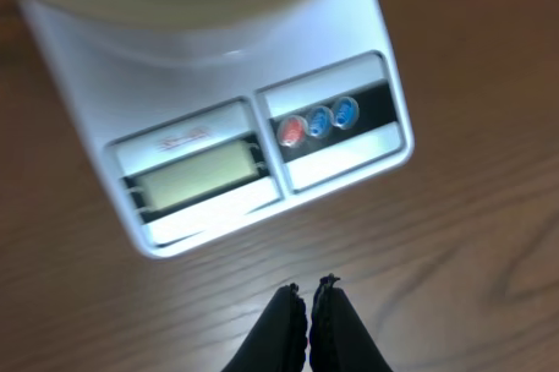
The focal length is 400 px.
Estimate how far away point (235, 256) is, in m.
0.216
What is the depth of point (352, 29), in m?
0.196
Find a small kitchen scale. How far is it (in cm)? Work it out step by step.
Location: (226, 138)
Endpoints: (79, 136), (380, 16)
Size in the image = sqrt((380 - 79)^2 + (136 - 16)^2) = 324 px
True size: about 15.2 cm
Distance from the camera = focal length * true size / size in the image = 400 * 15.2 / 324 = 18.8 cm
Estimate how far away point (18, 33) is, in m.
0.183
